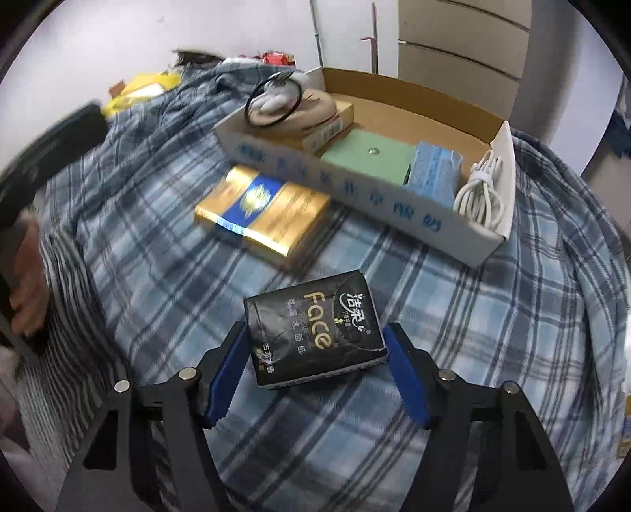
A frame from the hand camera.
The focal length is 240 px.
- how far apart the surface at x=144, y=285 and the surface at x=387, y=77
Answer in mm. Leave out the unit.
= 320
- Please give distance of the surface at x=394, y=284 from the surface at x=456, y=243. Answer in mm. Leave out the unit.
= 46
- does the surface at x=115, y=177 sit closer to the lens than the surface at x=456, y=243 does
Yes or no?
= no
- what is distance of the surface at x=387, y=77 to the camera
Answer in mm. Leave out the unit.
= 209
